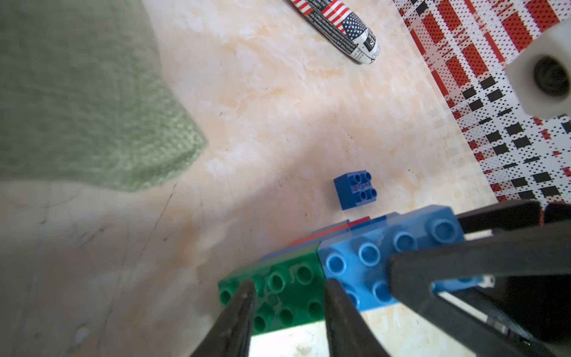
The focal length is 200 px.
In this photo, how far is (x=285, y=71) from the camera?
8.61 inches

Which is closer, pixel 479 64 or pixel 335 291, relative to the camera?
pixel 335 291

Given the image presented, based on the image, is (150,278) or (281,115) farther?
(281,115)

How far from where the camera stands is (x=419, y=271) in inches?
3.13

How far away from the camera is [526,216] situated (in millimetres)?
110

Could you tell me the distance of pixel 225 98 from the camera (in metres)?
0.17

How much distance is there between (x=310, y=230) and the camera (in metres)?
0.18

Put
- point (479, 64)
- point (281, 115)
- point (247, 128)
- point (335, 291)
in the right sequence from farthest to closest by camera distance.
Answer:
point (479, 64), point (281, 115), point (247, 128), point (335, 291)

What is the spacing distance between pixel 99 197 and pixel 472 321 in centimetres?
18.3

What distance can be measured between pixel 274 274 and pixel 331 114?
18.4cm

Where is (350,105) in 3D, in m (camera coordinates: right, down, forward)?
(0.080, -0.086, 0.260)

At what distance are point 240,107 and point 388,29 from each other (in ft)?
1.27

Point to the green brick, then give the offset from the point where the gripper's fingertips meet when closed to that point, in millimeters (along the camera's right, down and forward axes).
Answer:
[284, 305], offset (-2, 14, 11)

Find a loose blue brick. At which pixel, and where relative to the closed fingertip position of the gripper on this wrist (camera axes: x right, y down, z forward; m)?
[355, 188], offset (0.065, -0.040, 0.099)

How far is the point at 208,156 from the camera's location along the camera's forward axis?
0.15m

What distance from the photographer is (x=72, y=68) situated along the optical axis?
0.127ft

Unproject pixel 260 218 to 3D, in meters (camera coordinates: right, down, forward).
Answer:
(-0.022, 0.031, 0.158)

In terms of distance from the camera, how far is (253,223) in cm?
15.4

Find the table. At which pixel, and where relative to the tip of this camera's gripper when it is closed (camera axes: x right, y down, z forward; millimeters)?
(278, 108), offset (-10, -114, 104)

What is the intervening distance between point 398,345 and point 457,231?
0.16 meters
